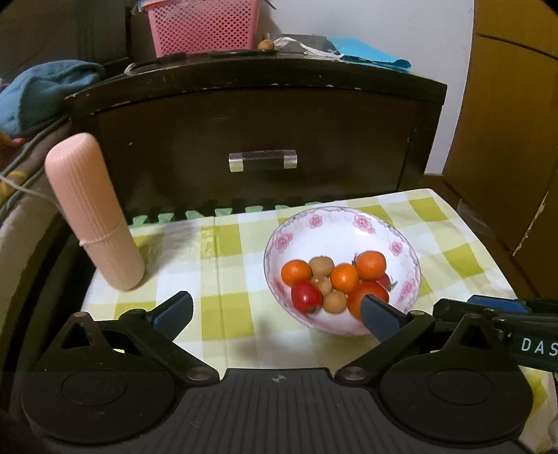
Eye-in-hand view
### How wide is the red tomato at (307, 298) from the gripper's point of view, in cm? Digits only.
3.5

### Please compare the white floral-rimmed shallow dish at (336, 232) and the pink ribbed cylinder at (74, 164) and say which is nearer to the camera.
pink ribbed cylinder

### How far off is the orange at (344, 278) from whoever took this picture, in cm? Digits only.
26.8

